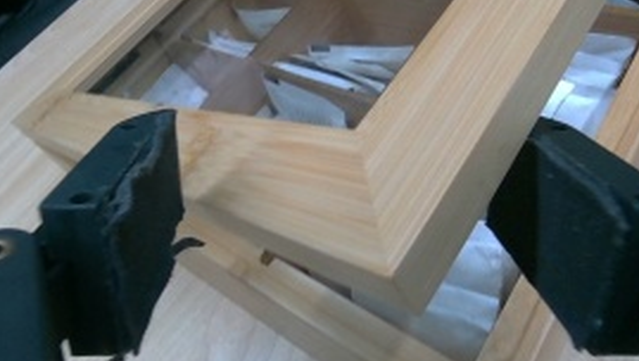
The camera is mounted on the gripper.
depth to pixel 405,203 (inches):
3
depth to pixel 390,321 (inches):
6
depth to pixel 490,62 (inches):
4
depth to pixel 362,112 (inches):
8
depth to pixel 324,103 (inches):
8
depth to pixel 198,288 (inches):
10
